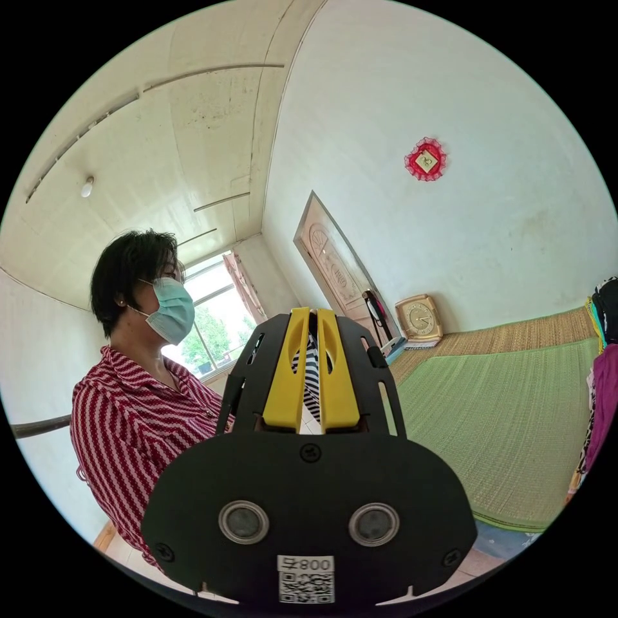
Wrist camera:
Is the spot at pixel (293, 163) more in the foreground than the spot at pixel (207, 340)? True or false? True.
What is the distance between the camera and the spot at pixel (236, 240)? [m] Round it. Approx. 3.6 m.
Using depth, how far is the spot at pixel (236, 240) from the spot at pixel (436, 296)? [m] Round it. Approx. 3.9 m.
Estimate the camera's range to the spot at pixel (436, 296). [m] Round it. Approx. 1.2 m.
